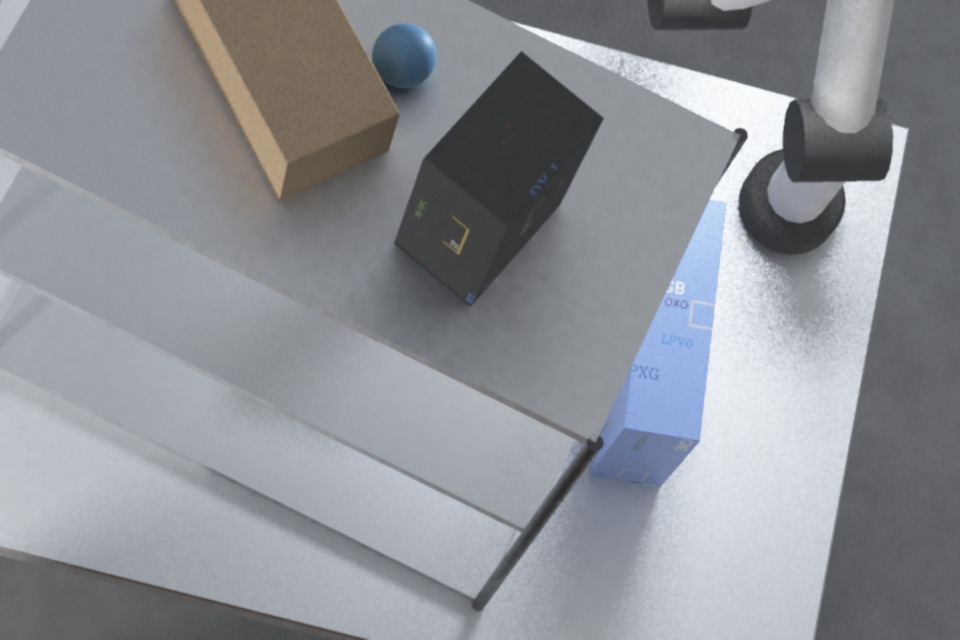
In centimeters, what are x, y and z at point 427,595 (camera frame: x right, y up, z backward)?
(-4.4, -23.0, -222.7)

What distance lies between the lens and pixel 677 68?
94.68 inches

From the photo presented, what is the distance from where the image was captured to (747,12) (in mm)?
2205

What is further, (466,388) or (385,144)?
(466,388)

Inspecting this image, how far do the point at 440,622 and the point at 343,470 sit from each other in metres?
0.151

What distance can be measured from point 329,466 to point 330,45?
605 millimetres

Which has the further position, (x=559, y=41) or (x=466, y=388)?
(x=559, y=41)

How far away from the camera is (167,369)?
2.239 meters

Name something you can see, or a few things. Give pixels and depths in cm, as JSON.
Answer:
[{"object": "box", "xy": [496, 178], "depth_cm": 160.2}]

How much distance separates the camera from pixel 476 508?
1981 mm

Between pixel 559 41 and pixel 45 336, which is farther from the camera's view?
pixel 559 41

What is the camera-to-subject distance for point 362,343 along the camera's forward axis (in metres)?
1.998

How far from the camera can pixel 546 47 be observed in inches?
71.13

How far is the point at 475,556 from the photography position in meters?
2.229

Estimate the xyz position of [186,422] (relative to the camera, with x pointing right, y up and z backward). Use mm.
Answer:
(-246, -86, -2228)

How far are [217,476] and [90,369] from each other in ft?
0.456

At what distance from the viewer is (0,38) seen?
7.612 feet

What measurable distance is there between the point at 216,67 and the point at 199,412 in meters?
0.549
